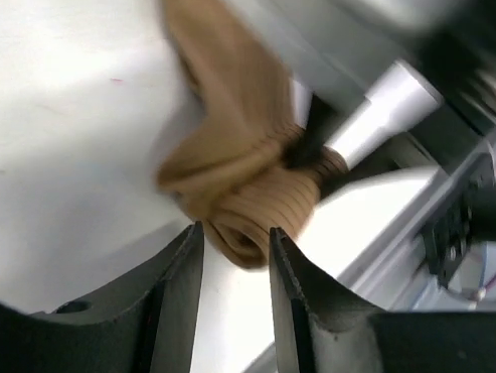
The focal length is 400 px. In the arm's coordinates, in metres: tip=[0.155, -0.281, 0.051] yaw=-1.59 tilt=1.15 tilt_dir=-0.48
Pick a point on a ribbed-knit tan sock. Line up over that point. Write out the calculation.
Ribbed-knit tan sock: at (228, 178)
Where the gripper would land: (173, 230)
Offset right in the image ≈ 0.019 m
Offset up in the image ≈ 0.024 m
Image right, in the arm's axes = (cos(yaw), sin(yaw)) = (cos(-1.59), sin(-1.59)) = (-0.019, -1.000)
Image up, in the arm's axes = (-sin(yaw), cos(yaw)) = (1.000, -0.019)
Move = offset right × image right + offset up × image up = 0.019 × (-0.019, -1.000) + 0.024 × (1.000, -0.019) = (0.024, -0.019) m
Goal = tip + move = (0.155, -0.281) + (0.024, -0.019) = (0.179, -0.300) m
Distance to move = √(0.024² + (-0.019)²) = 0.031 m
Lined up before moving (within 0.02 m)? 0.031 ≥ 0.02, so no
